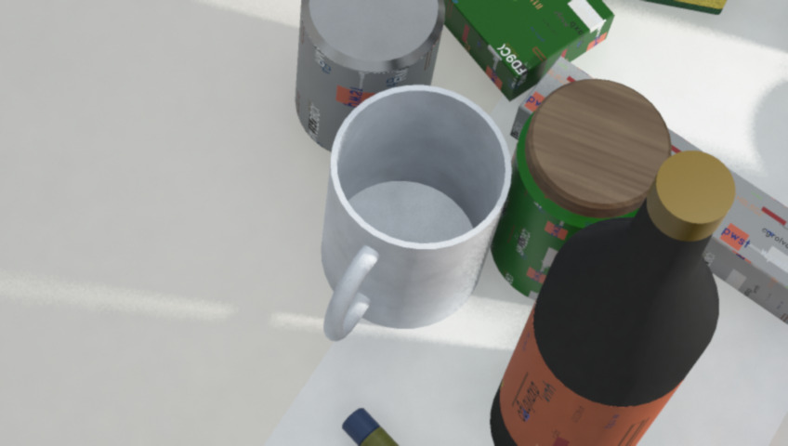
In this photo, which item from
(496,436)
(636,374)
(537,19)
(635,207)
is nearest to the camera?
(636,374)

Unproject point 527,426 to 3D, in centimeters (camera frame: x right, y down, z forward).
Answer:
(6.5, 9.9, 85.2)

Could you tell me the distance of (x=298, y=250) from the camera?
0.957 m

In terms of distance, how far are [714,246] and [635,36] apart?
0.150 m

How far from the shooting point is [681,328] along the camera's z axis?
28.66 inches

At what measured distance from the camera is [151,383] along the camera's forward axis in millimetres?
921

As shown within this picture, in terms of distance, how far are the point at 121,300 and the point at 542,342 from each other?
26.6cm

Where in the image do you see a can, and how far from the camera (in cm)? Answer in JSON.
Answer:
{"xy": [361, 56], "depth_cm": 88.3}

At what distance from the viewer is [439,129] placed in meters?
0.911

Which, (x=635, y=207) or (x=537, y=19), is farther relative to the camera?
(x=537, y=19)

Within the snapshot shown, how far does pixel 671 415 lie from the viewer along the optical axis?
0.936 m

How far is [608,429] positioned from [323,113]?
24.5cm

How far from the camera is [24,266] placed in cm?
94.1

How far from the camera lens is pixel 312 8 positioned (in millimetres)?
892

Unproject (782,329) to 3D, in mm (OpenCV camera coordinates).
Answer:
(213, 58, 961)

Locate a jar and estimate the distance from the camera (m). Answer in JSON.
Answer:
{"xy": [575, 173], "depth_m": 0.844}

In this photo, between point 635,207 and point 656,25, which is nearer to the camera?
point 635,207

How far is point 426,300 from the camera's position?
907 millimetres

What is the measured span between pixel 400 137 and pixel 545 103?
0.097 meters
